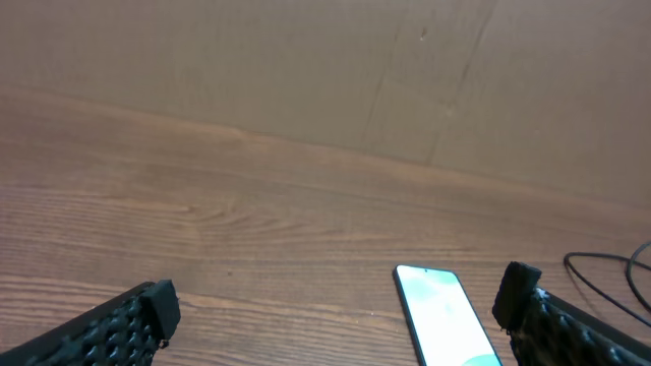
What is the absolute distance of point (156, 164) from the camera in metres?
0.438

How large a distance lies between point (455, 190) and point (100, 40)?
637 millimetres

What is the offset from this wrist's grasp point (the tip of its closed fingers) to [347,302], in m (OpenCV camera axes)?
(0.021, 0.080, 0.222)

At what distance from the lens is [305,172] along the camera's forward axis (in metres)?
0.516

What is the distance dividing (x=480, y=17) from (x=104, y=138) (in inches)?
24.08

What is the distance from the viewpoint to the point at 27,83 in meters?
0.534

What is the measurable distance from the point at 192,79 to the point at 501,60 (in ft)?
1.760

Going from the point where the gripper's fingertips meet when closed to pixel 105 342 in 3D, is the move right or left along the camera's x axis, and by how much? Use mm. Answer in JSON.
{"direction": "left", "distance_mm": 44}

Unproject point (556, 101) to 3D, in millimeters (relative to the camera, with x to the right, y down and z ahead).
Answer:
(439, -158, 622)

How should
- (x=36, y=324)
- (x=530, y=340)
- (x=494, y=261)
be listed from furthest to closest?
1. (x=494, y=261)
2. (x=36, y=324)
3. (x=530, y=340)

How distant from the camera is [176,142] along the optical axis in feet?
1.646

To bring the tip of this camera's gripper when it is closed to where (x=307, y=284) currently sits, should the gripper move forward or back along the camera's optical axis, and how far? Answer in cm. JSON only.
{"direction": "forward", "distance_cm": 23.0}

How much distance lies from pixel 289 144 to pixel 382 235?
0.840ft

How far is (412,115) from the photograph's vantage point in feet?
2.014

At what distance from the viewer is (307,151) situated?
0.585m

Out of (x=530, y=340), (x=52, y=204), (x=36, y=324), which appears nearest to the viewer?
(x=530, y=340)

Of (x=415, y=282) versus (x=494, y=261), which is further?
(x=494, y=261)

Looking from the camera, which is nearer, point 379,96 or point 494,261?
point 494,261

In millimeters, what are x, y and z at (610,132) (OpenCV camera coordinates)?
(578, -105, 664)

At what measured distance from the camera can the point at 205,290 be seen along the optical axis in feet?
0.954

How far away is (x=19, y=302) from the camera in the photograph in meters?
0.243

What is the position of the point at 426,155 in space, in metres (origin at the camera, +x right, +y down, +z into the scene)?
(0.199, -0.058, 0.656)

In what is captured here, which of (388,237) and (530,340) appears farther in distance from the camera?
(388,237)

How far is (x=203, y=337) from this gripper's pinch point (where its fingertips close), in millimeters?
203

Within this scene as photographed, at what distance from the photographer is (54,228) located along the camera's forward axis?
0.309 m

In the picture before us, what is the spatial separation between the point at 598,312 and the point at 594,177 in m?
0.447

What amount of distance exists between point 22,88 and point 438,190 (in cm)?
71.2
